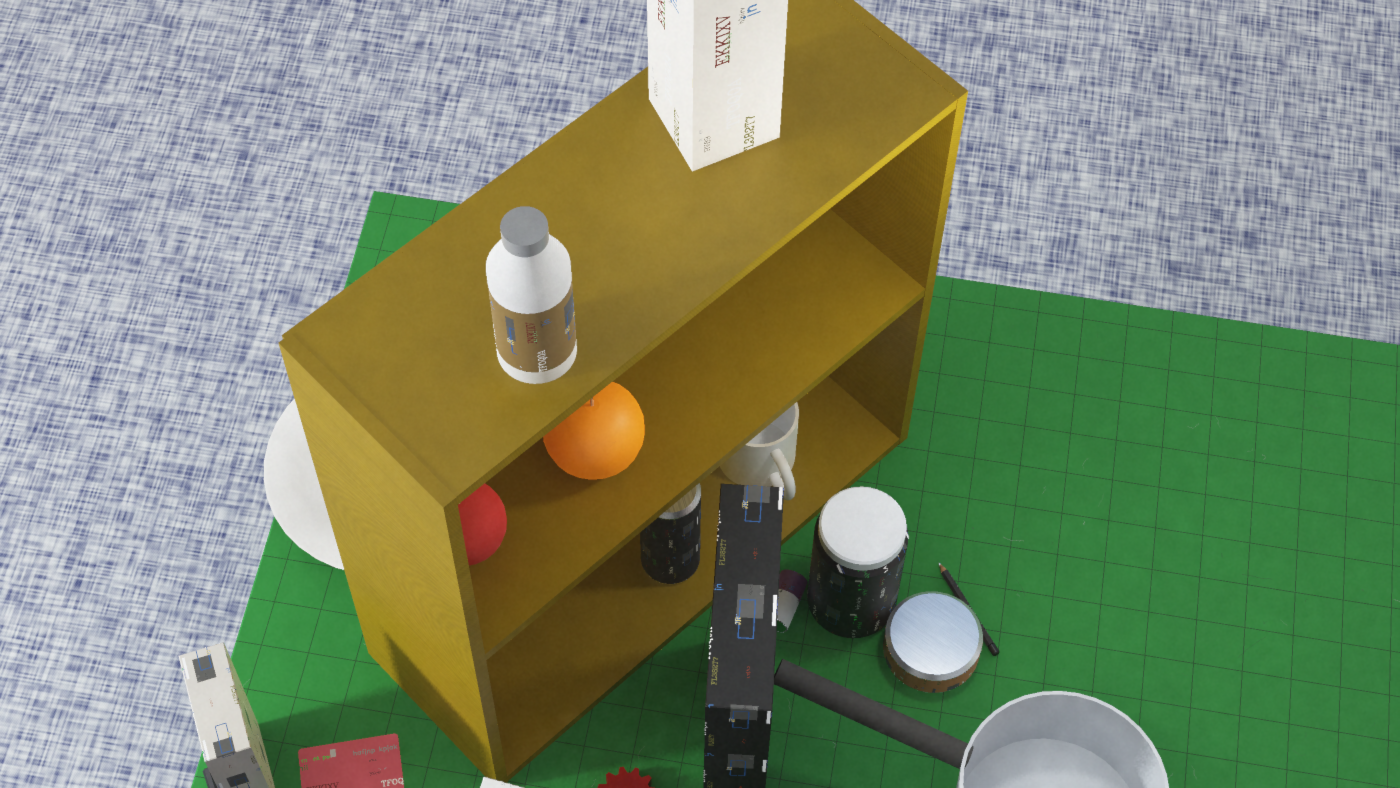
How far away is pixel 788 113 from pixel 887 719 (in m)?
0.519

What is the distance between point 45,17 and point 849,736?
1777 mm

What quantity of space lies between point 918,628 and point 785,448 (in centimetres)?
19.9

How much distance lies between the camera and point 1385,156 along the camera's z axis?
303.4cm

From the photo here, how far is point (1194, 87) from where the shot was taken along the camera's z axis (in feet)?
10.142

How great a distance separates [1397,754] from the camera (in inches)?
76.67

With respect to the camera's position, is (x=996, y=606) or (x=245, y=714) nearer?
(x=245, y=714)

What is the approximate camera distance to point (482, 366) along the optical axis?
1534 mm

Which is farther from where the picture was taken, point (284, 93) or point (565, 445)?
point (284, 93)

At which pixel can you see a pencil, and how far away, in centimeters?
[962,597], 201.3 centimeters

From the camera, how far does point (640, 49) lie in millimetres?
3118

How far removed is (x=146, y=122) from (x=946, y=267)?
1.091m

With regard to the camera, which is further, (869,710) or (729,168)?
(869,710)

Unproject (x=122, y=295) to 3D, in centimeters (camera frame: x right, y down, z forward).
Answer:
(-74.3, -12.7, 290.7)

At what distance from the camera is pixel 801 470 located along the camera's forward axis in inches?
81.58

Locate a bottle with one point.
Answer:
(531, 299)

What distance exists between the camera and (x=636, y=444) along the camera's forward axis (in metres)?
1.743

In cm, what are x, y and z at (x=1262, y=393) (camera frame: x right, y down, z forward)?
(53.0, 0.0, 213.0)

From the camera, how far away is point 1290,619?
201.2 centimetres
